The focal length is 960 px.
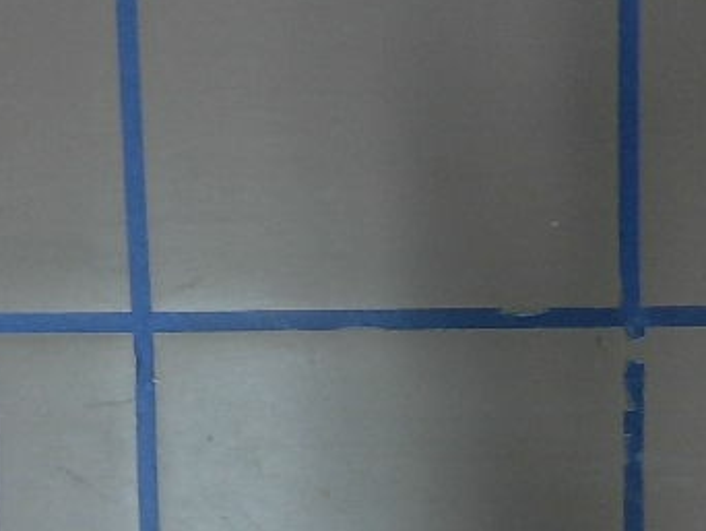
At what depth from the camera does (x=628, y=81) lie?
47.4 centimetres

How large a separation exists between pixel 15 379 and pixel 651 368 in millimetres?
315

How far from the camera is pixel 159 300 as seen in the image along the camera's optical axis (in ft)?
1.550

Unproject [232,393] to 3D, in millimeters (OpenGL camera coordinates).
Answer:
(-60, -64, -472)

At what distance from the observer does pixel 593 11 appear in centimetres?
47.4

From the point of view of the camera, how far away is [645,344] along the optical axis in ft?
1.551

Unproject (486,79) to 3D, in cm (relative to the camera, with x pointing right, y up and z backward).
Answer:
(6.4, 9.0, -47.3)

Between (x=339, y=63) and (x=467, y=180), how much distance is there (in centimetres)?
8.4

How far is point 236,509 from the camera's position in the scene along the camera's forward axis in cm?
47.2

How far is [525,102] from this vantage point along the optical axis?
1.553ft

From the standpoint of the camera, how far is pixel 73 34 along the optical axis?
473 mm

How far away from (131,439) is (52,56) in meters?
0.191

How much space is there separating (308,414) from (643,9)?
25.4cm

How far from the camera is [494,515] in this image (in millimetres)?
472

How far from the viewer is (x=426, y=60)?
47.3cm

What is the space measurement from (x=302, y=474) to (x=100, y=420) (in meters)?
0.105

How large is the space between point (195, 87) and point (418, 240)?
13.2 cm

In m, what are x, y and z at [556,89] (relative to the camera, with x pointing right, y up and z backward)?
(0.098, 0.085, -0.473)
